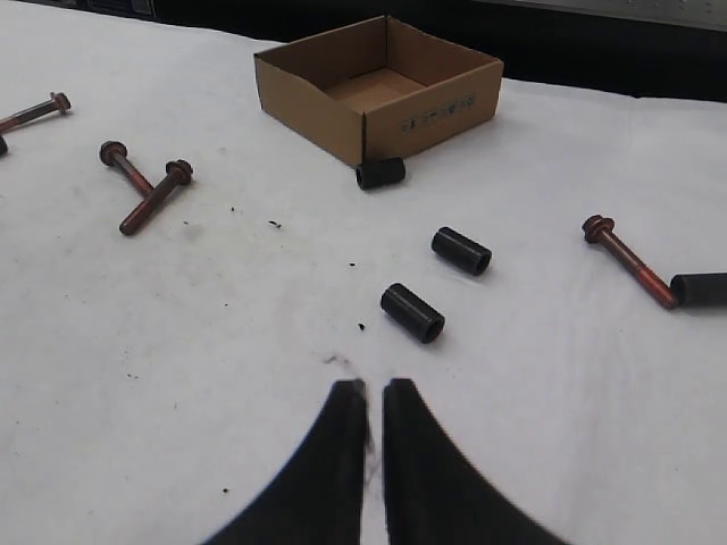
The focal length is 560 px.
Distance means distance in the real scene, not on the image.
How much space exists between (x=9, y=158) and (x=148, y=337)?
21.7 centimetres

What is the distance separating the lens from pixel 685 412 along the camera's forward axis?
26.4 cm

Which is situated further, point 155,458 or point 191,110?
point 191,110

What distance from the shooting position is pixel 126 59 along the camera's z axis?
1.736ft

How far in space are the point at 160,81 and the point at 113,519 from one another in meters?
0.387

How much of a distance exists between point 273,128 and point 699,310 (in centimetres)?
32.1

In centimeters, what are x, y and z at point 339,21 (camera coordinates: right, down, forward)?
(-3.6, -26.1, 64.1)

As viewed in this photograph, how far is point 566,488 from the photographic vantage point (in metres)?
0.235

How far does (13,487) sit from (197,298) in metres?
0.118

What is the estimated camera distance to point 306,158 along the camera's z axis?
414 millimetres

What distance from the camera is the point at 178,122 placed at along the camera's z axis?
1.469ft

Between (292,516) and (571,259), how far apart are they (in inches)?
12.10

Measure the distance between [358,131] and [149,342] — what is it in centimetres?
19.4

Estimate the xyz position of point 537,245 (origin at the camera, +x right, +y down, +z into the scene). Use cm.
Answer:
(10.5, -0.1, 34.8)

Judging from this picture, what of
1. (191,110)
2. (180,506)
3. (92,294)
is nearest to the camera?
(180,506)

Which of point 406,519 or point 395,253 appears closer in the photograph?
point 406,519

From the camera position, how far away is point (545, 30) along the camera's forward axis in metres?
0.575

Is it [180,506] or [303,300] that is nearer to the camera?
[180,506]

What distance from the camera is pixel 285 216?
1.192 feet

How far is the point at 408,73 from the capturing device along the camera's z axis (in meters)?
0.531

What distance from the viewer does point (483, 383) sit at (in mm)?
272

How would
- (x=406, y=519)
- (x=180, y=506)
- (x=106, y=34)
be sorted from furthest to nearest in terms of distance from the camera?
(x=106, y=34)
(x=180, y=506)
(x=406, y=519)

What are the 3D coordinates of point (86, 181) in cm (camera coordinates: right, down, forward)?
(-19.6, -4.6, 38.6)
